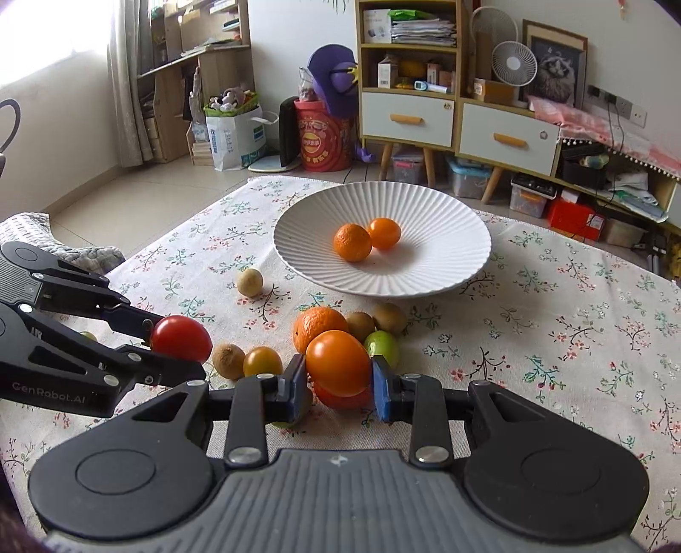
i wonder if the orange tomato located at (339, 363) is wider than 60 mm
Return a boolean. False
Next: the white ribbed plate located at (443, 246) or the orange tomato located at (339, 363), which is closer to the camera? The orange tomato.
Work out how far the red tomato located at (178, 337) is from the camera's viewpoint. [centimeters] Approximately 16.2 cm.
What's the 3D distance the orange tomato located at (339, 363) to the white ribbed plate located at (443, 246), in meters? Approximately 0.209 m.
